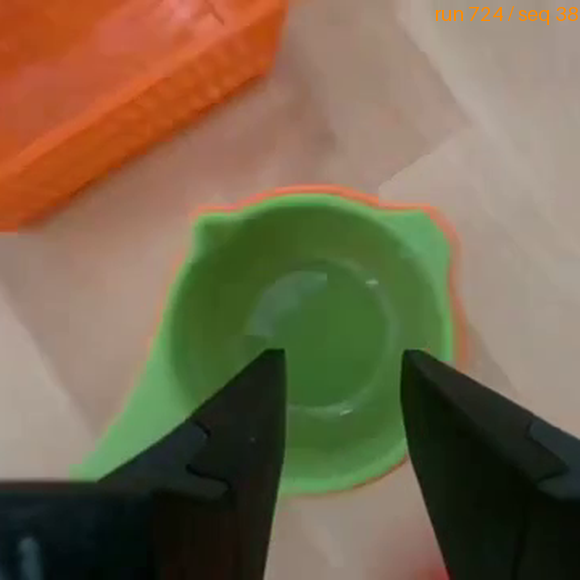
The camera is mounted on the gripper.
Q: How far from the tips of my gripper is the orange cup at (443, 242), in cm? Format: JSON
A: {"result_cm": 5.3}
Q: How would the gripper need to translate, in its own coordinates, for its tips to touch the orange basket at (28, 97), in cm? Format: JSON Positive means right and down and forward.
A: {"right_cm": -12.0, "down_cm": -5.4, "forward_cm": 12.6}
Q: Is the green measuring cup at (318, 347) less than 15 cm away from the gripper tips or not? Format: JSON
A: {"result": true}
